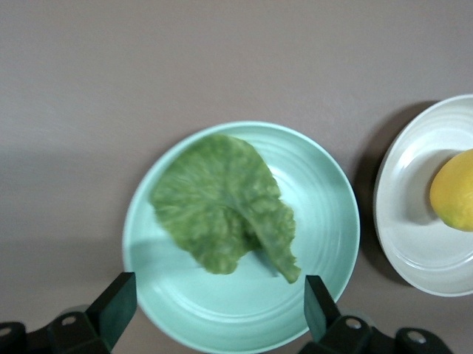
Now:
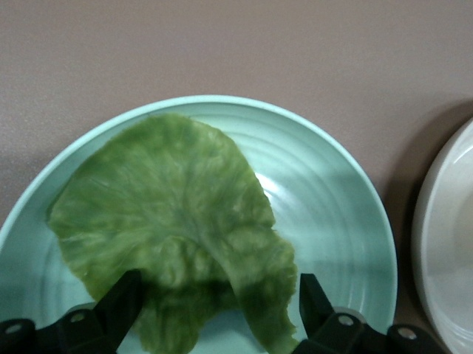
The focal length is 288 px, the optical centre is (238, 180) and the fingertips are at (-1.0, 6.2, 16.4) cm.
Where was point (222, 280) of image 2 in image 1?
[250, 231]
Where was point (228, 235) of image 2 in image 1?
[252, 204]
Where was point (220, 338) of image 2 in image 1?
[251, 266]
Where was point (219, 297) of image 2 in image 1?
[249, 241]
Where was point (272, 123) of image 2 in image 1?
[277, 134]
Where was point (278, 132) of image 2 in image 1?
[280, 139]
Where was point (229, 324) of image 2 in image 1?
[256, 258]
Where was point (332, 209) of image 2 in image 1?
[317, 185]
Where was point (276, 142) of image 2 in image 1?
[280, 145]
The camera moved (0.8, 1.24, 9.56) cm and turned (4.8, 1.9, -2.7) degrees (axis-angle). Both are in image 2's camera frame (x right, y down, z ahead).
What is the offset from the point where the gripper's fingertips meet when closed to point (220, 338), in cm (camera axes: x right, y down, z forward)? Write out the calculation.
Same point in image 1: (251, 266)
Lens distortion: small
With the camera's turn undone = (251, 266) rotated by (-4.8, -1.9, 2.7) degrees = (237, 293)
Shift in y = 293 − 338 = -45 px
Pixels from centre = 293 − 180 = 113 px
Depth = (focal length × move down − pixels from centre × move ahead) / shift = (288 × 1.24 − 113 × 9.56) / (-45) = (357.12 − 1080.28) / (-45) = -723.16 / (-45) = 16.1 cm
Right of the camera ≈ -1.0 cm
Down from the camera ≈ 9.0 cm
From the fingertips = (right, down, depth) − fingertips = (-1.0, 9.0, 16.1) − (-1.0, 6.2, 16.4) = (0.0, 2.8, -0.3) cm
Would the fingertips close on that exact spot? no
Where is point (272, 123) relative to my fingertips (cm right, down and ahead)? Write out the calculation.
Same point in image 1: (277, 134)
Lens distortion: small
With the camera's turn undone = (277, 134) rotated by (-4.8, -1.9, 2.7) degrees = (269, 160)
Shift in y = 160 − 123 = 37 px
Pixels from centre = 160 − 180 = -20 px
Depth = (focal length × move down − pixels from centre × move ahead) / shift = (288 × 1.24 − (-20) × 9.56) / 37 = (357.12 − (-191.2)) / 37 = 548.32 / 37 = 14.8 cm
Right of the camera = (x − centre x) × depth / focal length = (272 − 238) × 14.8 / 288 = 1.7 cm
Down from the camera = (y − centre y) × depth / focal length = (123 − 180) × 14.8 / 288 = -2.9 cm
From the fingertips = (right, down, depth) − fingertips = (1.7, -2.9, 14.8) − (-1.0, 6.2, 16.4) = (2.7, -9.1, -1.6) cm
Would the fingertips close on that exact spot? no
